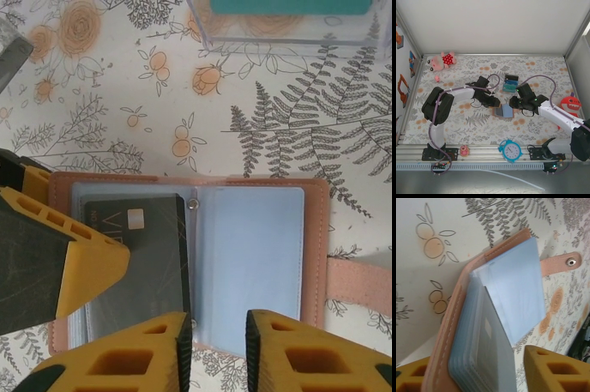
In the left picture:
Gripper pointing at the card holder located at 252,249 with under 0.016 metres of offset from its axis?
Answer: Nope.
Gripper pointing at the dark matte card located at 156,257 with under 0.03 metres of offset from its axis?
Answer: Nope.
